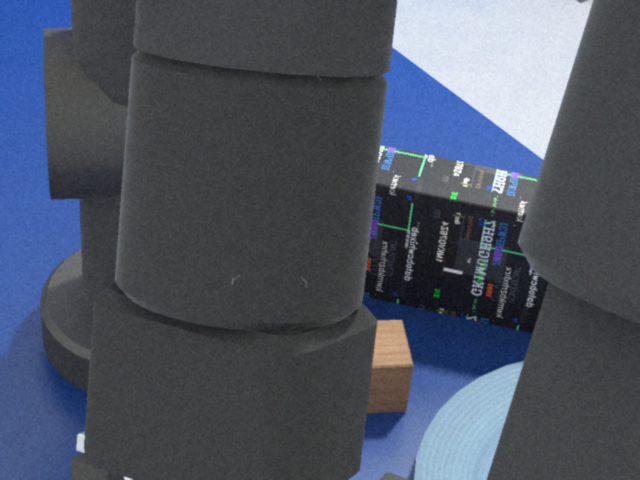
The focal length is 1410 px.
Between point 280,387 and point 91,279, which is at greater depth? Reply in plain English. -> Point 91,279 is further away.
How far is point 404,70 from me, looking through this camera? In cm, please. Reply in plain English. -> Estimated at 114cm.
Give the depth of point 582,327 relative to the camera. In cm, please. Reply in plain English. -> It's about 23cm away.
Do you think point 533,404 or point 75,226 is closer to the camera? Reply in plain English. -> Point 533,404 is closer.
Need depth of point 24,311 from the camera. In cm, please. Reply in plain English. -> Somewhere near 89cm.
